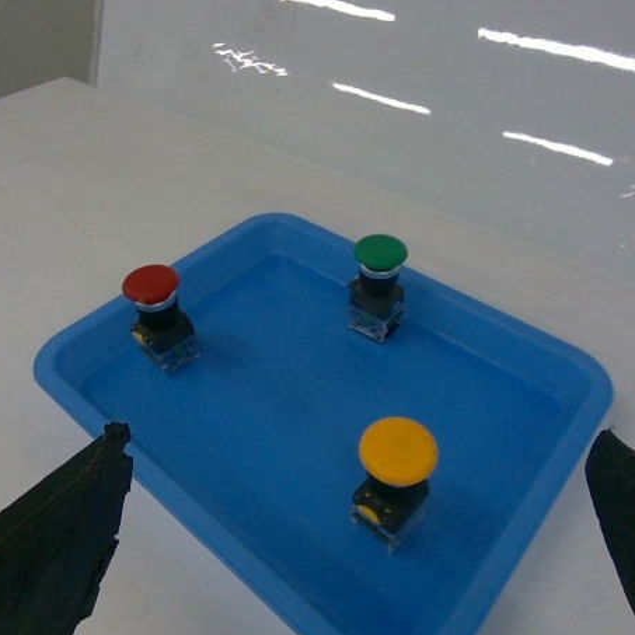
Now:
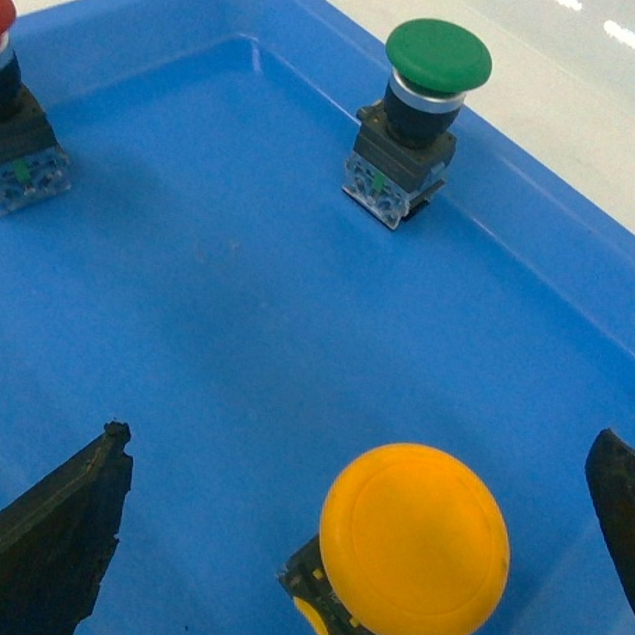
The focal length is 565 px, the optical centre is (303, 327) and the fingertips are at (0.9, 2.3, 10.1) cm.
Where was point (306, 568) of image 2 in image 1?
[361, 493]
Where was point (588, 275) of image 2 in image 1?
[498, 345]
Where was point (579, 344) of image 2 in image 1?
[501, 383]
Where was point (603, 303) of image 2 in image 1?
[510, 358]
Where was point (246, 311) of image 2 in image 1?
[309, 400]
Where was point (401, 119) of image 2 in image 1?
[370, 284]
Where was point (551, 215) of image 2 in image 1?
[469, 317]
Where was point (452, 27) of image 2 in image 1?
[384, 236]
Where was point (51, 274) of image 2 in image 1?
[200, 399]
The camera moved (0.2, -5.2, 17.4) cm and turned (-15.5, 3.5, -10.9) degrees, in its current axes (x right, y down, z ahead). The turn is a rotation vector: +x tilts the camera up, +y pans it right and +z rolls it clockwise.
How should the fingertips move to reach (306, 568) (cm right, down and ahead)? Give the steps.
In image 1: (361, 493)
Lens distortion: small
With the camera's turn undone = (361, 493) rotated by (15.5, -3.5, 10.9) degrees = (308, 340)
Disparity in y = 340 - 568 = -228 px
Pixels from centre = 340 - 327 = 13 px
Depth = (focal length * move down - pixels from centre * move ahead) / disparity = (565 * (-5.2) - 13 * 17.4) / (-228) = (-2938 - 226.2) / (-228) = -3164.2 / (-228) = 13.9 cm
Right of the camera = (x - centre x) * depth / focal length = (306 - 303) * 13.9 / 565 = 0.1 cm
Down from the camera = (y - centre y) * depth / focal length = (568 - 327) * 13.9 / 565 = 5.9 cm
Offset = (right, down, depth) - fingertips = (0.1, 5.9, 13.9) - (0.9, 2.3, 10.1) = (-0.8, 3.6, 3.8) cm
Would closing now pinch that exact spot? no
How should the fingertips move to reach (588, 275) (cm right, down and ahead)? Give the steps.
In image 1: (498, 345)
Lens distortion: small
With the camera's turn undone = (498, 345) rotated by (15.5, -3.5, 10.9) degrees = (471, 226)
Disparity in x = 471 - 588 = -117 px
Pixels from centre = 471 - 303 = 168 px
Depth = (focal length * move right - pixels from centre * move ahead) / disparity = (565 * 0.2 - 168 * 17.4) / (-117) = (113 - 2923.2) / (-117) = -2810.2 / (-117) = 24.0 cm
Right of the camera = (x - centre x) * depth / focal length = (588 - 303) * 24.0 / 565 = 12.1 cm
Down from the camera = (y - centre y) * depth / focal length = (275 - 327) * 24.0 / 565 = -2.2 cm
Offset = (right, down, depth) - fingertips = (12.1, -2.2, 24.0) - (0.9, 2.3, 10.1) = (11.2, -4.5, 13.9) cm
Would closing now pinch that exact spot? no
